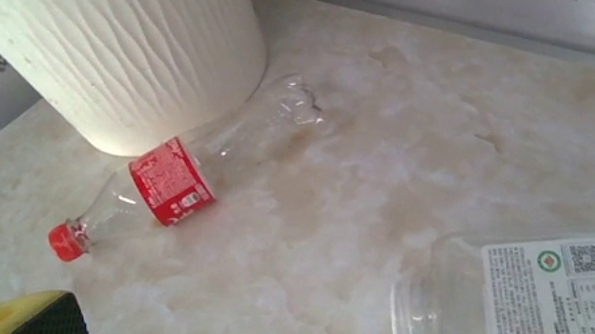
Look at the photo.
- Would pushing the red-labelled bottle near <167, 182> toward the gripper mean moving it leftward in the camera's view?
- No.
- Should a rope on the red-labelled bottle near <167, 182> be pulled leftwards to centre it in the frame?
- No.
- For someone behind the camera facing the same way, is the white-labelled bottle near <543, 306> on their right-hand side?
- Yes.
- If fog creeps into the image from the bottom edge, which of the white-labelled bottle near <543, 306> or the red-labelled bottle near <167, 182> is swallowed first?
- The white-labelled bottle.
- Is a left pan the correct fix for the white-labelled bottle near <543, 306> being off-centre?
- No.
